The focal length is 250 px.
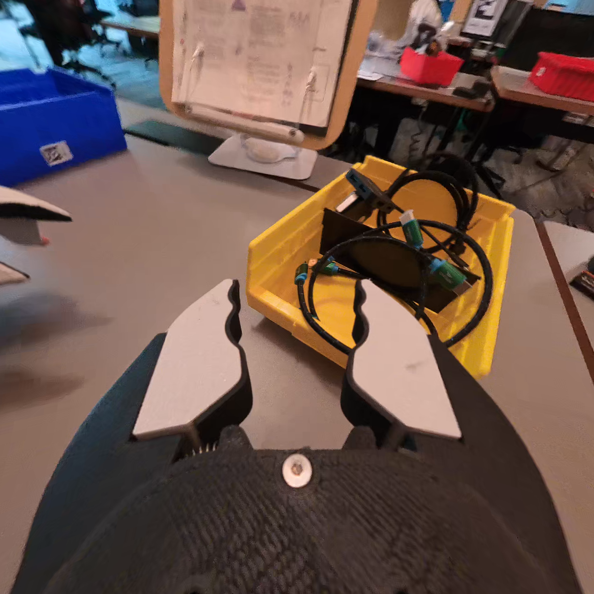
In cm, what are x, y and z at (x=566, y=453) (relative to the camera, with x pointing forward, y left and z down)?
(23.9, -25.9, 15.0)

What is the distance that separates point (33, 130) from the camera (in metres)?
0.406

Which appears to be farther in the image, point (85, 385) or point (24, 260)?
point (24, 260)

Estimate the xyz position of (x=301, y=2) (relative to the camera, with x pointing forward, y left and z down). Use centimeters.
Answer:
(36.6, -0.6, -43.2)

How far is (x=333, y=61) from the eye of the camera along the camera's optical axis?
383 mm

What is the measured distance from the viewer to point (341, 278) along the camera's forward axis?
35.3 cm

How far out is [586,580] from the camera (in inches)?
7.27

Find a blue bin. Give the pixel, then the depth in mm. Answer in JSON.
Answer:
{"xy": [54, 125], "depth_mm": 425}

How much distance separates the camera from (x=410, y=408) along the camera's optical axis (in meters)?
0.066

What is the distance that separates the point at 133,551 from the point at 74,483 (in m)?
0.023

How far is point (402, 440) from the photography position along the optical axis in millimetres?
62

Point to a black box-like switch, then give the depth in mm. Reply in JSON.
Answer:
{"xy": [369, 191], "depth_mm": 291}

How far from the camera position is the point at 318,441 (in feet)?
0.743

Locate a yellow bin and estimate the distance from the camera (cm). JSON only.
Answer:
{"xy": [279, 244], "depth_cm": 27.0}

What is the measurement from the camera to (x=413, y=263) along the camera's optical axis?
298mm

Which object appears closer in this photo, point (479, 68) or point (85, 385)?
point (85, 385)

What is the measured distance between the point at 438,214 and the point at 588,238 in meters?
0.386

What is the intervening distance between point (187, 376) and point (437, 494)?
0.217ft

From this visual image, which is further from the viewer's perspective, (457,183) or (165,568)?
(457,183)

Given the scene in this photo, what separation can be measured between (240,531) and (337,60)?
1.740 ft
